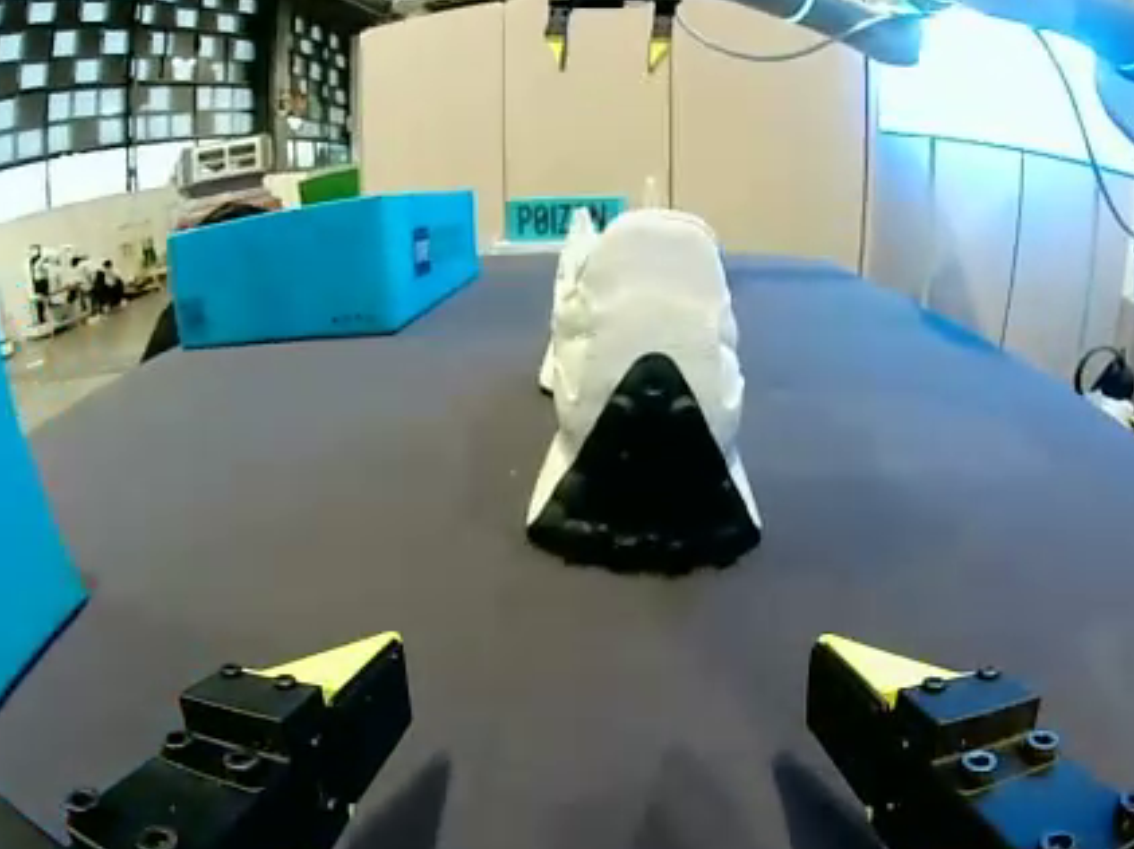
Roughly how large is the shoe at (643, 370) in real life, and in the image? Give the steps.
True size ≈ 12.7 cm
Endpoints: (643, 210), (643, 570)
Size in the image = 570 − 210 = 360 px
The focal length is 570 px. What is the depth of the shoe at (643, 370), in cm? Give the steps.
Depth = focal length × true size / size in the image = 570 × 12.7 / 360 = 20.1 cm
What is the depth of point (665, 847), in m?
0.105
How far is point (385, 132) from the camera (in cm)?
243.1
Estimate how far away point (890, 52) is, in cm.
68.7
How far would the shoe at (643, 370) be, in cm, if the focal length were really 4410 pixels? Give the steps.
Depth = focal length × true size / size in the image = 4410 × 12.7 / 360 = 155.6 cm
